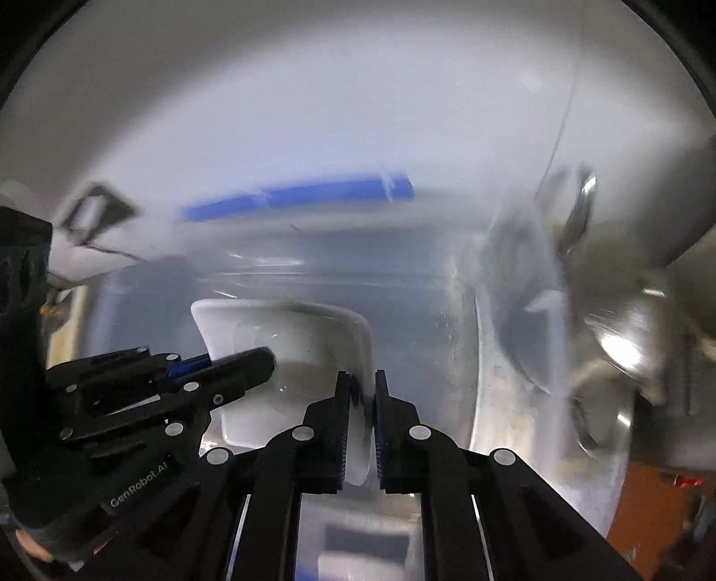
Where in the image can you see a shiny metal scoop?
[577, 219]

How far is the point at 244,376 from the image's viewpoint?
11.9 centimetres

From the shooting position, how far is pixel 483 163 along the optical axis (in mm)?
205

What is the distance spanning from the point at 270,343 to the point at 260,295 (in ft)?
0.493

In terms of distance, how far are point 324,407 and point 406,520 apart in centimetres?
17.2

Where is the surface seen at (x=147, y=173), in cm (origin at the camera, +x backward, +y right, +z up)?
(-23.3, -25.7, 16.4)

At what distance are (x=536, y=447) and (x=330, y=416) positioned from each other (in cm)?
18.9

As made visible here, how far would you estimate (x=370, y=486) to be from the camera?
19.1 cm

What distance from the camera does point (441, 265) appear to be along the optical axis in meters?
0.227

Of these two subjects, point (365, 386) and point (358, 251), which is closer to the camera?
point (365, 386)

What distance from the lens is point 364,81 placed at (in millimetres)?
150

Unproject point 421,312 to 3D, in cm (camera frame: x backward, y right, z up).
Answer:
(-22.0, 5.3, -0.5)

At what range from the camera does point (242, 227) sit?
30.0cm

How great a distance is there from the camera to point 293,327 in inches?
4.93

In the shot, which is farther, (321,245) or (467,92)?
(321,245)

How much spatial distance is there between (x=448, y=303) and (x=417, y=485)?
0.174m

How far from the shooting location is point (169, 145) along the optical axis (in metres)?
0.201

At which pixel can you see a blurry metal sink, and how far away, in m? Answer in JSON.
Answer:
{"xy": [515, 402], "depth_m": 0.181}

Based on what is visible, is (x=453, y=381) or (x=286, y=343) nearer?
(x=286, y=343)
